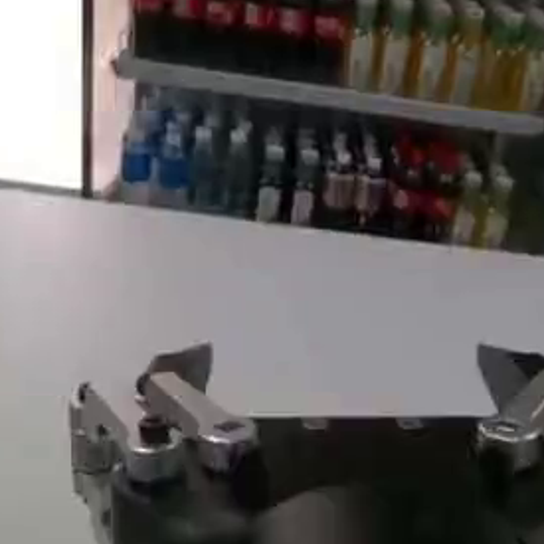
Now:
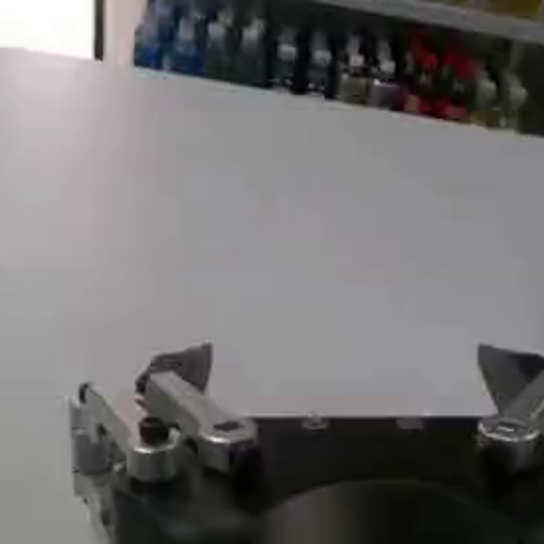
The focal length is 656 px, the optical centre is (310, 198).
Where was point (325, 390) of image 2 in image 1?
out of view
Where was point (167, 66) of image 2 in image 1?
[155, 173]
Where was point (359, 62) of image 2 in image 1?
[346, 159]
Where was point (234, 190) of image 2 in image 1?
[225, 348]
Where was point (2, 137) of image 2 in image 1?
out of view
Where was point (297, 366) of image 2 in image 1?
out of view
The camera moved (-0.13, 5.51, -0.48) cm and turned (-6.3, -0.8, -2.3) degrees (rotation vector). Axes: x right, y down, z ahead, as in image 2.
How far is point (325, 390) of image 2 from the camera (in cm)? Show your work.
Same point in image 1: out of view, so can't triangulate
Depth ≈ 31.6 cm
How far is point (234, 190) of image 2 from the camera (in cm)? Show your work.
Same point in image 1: (225, 348)
Lens distortion: small
Without the rotation = (225, 348) rotated by (6.3, 0.8, 2.3) degrees = (231, 270)
Disparity in y = 270 - 190 = 80 px
Pixels from centre = 270 - 198 = 72 px
Depth = (focal length · move down - pixels from centre · move ahead) / disparity = (656 · 5.51 - 72 · (-0.48)) / 80 = (3614.56 - (-34.56)) / 80 = 3649.12 / 80 = 45.6 cm
